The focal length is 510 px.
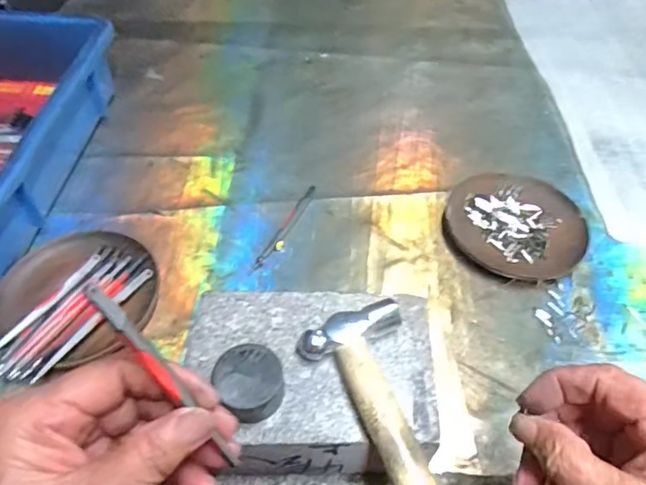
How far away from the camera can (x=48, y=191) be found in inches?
16.96

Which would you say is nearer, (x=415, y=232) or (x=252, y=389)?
(x=252, y=389)

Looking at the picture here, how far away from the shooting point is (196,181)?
47.1 cm

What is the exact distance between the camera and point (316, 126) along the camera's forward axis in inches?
20.79

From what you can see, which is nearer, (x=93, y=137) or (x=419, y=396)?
(x=419, y=396)

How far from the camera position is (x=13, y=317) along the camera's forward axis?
0.358 meters

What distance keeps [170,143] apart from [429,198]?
0.259m

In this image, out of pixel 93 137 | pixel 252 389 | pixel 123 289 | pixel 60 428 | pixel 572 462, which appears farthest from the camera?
pixel 93 137

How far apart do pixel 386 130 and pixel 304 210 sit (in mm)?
137

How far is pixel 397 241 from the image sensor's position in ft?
1.401

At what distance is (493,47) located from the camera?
24.66 inches

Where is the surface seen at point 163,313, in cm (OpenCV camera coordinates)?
(-12.0, 5.3, 38.2)

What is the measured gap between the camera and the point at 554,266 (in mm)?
413

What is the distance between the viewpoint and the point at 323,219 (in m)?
0.445

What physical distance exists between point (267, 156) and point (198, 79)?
14.9 centimetres

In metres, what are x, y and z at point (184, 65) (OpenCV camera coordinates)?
(-0.160, -0.204, 0.584)

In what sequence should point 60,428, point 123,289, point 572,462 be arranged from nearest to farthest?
point 60,428 < point 572,462 < point 123,289

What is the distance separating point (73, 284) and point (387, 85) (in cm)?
38.3

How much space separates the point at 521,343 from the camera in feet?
1.247

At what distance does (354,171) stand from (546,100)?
248 millimetres

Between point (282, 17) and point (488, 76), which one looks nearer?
point (488, 76)

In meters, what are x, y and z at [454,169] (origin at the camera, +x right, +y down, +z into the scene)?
(0.123, -0.068, 0.474)

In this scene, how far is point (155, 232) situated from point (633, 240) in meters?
0.410
